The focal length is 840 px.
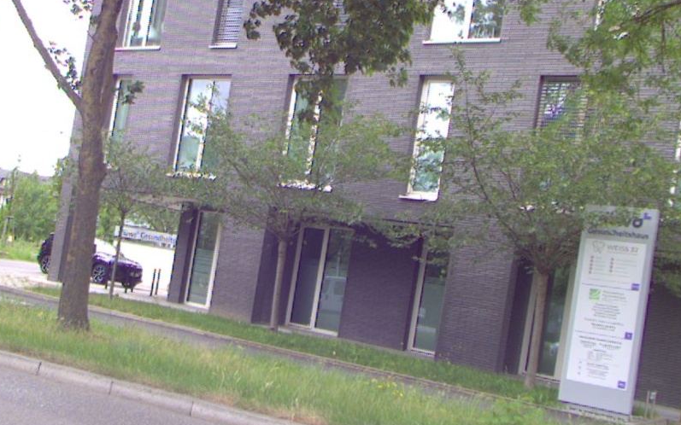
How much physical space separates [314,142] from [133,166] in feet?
13.5

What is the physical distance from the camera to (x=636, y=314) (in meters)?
13.0

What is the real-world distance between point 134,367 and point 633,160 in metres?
9.82

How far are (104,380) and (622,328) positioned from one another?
8.11 metres

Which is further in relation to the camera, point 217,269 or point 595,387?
point 217,269

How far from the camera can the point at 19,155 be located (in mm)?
39910

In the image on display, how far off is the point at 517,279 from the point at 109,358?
11396mm

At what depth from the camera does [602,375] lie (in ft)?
42.9

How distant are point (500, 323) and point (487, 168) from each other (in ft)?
12.8

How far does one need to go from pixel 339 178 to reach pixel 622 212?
6.20 m

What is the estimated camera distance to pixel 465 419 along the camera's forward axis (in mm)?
8955

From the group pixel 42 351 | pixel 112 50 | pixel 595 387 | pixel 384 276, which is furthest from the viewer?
pixel 384 276

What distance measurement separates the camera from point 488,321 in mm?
18221

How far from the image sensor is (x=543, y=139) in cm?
1586

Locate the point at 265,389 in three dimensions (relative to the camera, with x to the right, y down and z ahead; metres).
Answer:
(-0.78, 1.75, 8.57)

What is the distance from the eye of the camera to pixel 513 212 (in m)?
14.0

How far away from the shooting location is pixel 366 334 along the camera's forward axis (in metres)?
21.0

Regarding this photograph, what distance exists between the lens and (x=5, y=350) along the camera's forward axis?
9.04 meters

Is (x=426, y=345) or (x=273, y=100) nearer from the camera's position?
(x=273, y=100)

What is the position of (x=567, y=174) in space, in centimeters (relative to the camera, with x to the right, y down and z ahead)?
(367, -58, 1462)

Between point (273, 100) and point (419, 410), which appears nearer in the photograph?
point (419, 410)

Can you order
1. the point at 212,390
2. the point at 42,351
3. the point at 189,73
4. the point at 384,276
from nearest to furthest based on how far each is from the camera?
the point at 212,390 → the point at 42,351 → the point at 384,276 → the point at 189,73

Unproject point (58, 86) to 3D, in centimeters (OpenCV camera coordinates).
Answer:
(-378, -163, 1096)
